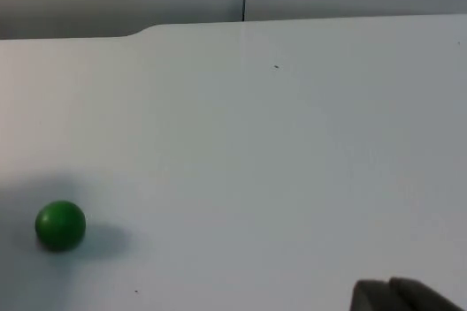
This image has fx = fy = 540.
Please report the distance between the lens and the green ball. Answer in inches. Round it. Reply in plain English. The green ball appears at a camera distance of 18 inches.
